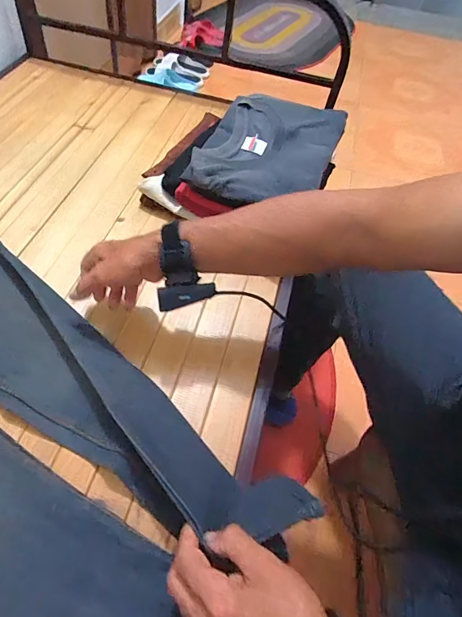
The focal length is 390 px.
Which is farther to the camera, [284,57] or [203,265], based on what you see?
[284,57]

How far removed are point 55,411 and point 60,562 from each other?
14.9cm

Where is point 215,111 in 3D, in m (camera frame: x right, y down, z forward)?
(-0.037, -0.454, 0.838)

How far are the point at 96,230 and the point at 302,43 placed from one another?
208.3cm

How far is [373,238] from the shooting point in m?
0.373

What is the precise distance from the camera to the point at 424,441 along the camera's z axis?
472mm

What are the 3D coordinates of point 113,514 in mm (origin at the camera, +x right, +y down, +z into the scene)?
(-125, 212, 422)

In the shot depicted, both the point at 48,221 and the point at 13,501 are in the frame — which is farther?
the point at 48,221

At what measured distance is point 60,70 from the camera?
2.887 ft

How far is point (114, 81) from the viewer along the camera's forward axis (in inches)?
34.62

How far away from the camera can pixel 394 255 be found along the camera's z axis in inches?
14.61

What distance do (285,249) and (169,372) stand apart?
22.3 cm

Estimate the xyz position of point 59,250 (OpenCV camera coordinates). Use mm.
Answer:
(-278, -97, 596)

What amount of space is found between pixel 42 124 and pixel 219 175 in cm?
48.2

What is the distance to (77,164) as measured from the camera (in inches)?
28.27

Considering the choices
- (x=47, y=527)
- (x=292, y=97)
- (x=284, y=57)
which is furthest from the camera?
(x=284, y=57)

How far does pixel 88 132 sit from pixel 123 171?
13.3cm

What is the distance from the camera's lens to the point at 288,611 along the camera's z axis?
322 mm

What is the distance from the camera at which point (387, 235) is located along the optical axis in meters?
0.367

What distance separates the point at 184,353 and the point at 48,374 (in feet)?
0.573

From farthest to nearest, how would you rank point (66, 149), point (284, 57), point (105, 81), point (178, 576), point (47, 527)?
point (284, 57)
point (105, 81)
point (66, 149)
point (47, 527)
point (178, 576)

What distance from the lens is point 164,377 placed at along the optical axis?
50.1cm
